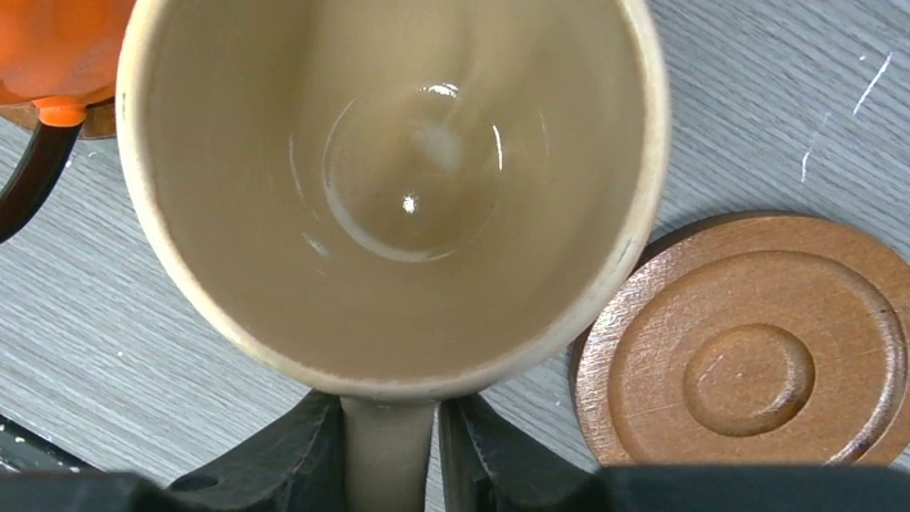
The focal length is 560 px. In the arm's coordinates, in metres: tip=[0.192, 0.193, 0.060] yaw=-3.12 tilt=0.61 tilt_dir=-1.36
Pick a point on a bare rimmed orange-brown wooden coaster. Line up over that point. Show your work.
Bare rimmed orange-brown wooden coaster: at (759, 352)
Spot straight below the gripper: (395, 382)
Offset right in the image ≈ 0.114 m
Offset up in the image ≈ -0.002 m
Image right, in the arm's axes = (cos(yaw), sin(yaw)) = (cos(-3.12), sin(-3.12)) = (-1.000, -0.022)
Image up, in the arm's axes = (-sin(yaw), cos(yaw)) = (0.022, -1.000)
Move = offset right × image right + offset up × image up = 0.114 × (-1.000, -0.022) + (-0.002) × (0.022, -1.000) = (-0.114, -0.001) m
New position = tip + move = (0.192, 0.193) + (-0.114, -0.001) = (0.078, 0.192) m
Length of the move = √((-0.114)² + (-0.001)²) = 0.114 m
Lined up before the move (within 0.02 m)? 0.114 ≥ 0.02, so no
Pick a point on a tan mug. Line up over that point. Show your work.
Tan mug: at (395, 153)
Spot straight below the gripper: (395, 382)
Offset right in the image ≈ -0.002 m
Offset up in the image ≈ 0.059 m
Image right, in the arm's axes = (cos(yaw), sin(yaw)) = (cos(-3.12), sin(-3.12)) = (-1.000, -0.022)
Image up, in the arm's axes = (-sin(yaw), cos(yaw)) = (0.022, -1.000)
Move = offset right × image right + offset up × image up = -0.002 × (-1.000, -0.022) + 0.059 × (0.022, -1.000) = (0.003, -0.059) m
New position = tip + move = (0.192, 0.193) + (0.003, -0.059) = (0.195, 0.134) m
Length of the move = √(0.003² + (-0.059)²) = 0.059 m
Lined up before the move (within 0.02 m)? 0.059 ≥ 0.02, so no
